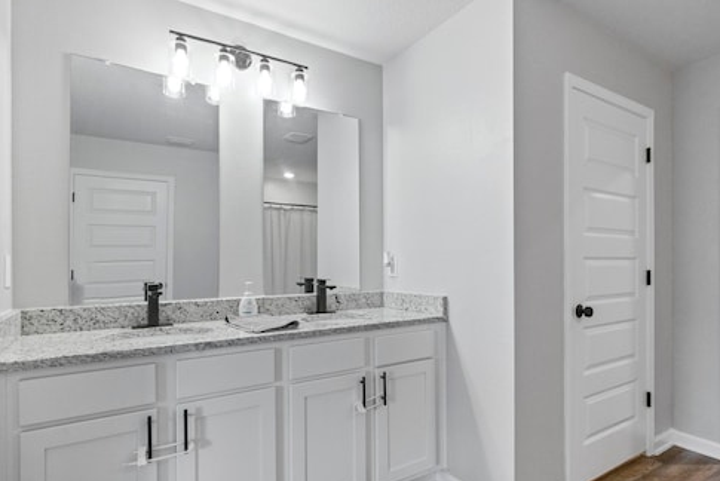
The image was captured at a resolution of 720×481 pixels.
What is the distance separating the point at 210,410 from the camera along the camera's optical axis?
147 cm

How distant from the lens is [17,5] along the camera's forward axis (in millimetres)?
1678

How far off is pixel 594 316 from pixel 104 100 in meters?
2.55

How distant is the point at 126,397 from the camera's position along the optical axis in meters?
1.34

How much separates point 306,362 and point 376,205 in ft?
3.81

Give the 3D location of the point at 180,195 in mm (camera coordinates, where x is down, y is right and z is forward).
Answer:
(-212, -858, 1990)

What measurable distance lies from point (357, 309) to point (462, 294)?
0.66 meters

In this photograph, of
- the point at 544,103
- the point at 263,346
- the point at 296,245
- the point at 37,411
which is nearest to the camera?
the point at 37,411

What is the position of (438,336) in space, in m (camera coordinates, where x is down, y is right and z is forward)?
(0.50, 0.41, 2.08)

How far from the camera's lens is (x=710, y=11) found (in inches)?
80.5

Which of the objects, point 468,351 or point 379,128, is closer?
point 468,351

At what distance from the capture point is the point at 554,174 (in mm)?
1921

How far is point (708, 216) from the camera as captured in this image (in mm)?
2433

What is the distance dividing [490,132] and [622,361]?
1.49 m

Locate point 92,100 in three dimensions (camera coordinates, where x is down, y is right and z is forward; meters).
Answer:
(-0.60, -1.15, 1.82)

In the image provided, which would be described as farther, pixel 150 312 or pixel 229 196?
pixel 229 196

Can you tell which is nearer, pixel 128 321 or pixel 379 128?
pixel 128 321

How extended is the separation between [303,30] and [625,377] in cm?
259

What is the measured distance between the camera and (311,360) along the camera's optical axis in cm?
170

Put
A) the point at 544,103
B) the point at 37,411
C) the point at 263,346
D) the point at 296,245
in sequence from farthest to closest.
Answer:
the point at 296,245 > the point at 544,103 > the point at 263,346 > the point at 37,411

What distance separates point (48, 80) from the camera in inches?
68.1

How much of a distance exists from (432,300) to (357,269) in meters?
0.51

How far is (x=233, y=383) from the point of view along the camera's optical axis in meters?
1.52
